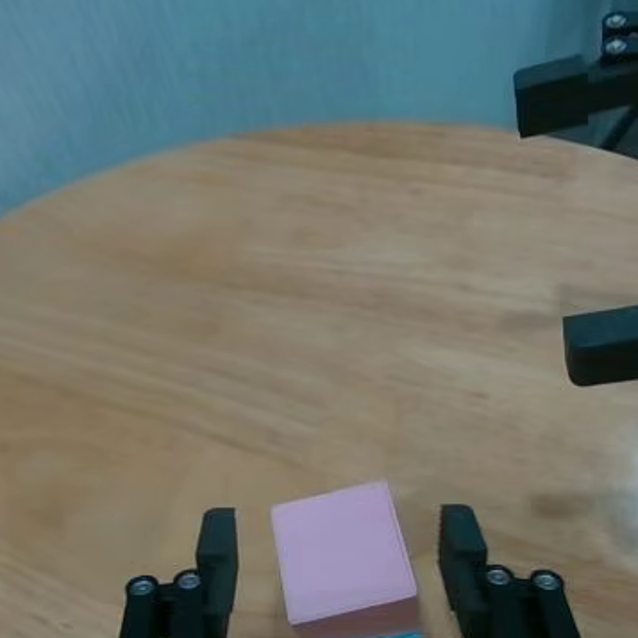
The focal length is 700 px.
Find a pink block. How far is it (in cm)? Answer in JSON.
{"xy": [344, 560], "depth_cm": 15.5}
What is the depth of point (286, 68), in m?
0.595
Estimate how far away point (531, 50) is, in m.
0.973
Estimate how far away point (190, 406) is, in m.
0.313
